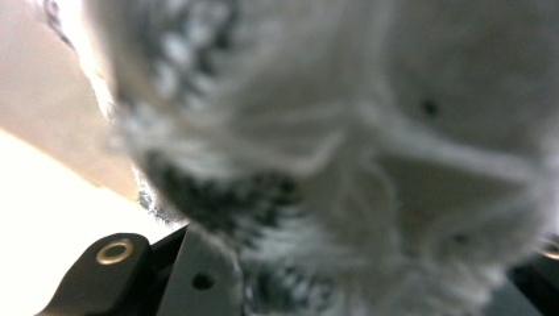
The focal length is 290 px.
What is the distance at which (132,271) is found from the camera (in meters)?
0.06

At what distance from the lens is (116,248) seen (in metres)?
0.07

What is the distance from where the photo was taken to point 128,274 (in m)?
0.06

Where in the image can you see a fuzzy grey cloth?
(343, 165)
